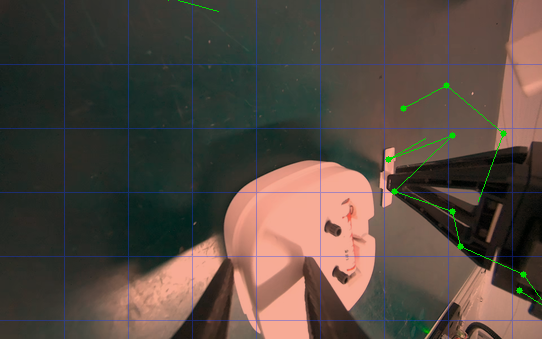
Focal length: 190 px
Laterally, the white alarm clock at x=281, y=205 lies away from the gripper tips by 0.2 in to the right.
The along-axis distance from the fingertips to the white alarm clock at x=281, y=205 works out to 0.2 in.
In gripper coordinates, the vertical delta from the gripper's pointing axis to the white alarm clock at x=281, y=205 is 1.3 in up.
